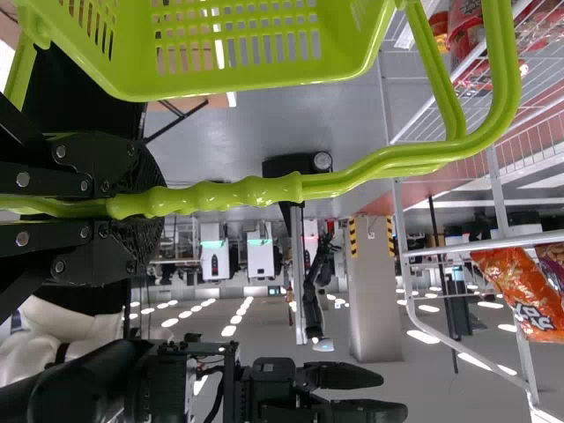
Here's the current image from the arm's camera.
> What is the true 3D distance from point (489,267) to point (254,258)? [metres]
About 5.572 metres.
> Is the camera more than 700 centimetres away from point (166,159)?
No.
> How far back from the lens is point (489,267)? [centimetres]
About 72.1 centimetres.
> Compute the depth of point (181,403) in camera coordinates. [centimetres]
About 35.6 centimetres.
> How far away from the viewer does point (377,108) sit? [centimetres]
About 209.9 centimetres.
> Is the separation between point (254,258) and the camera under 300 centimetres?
No.
